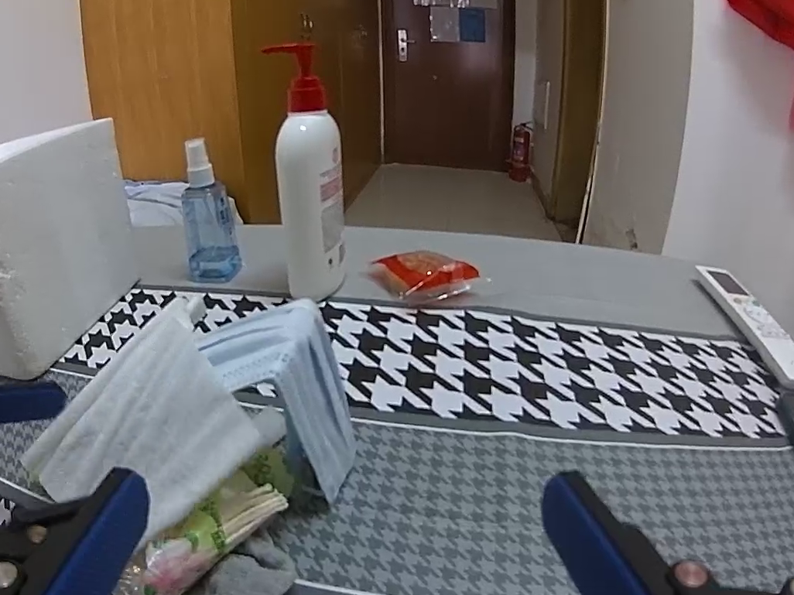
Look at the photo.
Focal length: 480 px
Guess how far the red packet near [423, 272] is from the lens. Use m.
0.362 m
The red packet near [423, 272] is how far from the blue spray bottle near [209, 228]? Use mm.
187 mm
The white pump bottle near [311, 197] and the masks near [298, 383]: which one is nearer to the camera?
the masks
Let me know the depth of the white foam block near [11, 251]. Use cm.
26.2 cm
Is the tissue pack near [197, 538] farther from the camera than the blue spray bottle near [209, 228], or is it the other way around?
the blue spray bottle
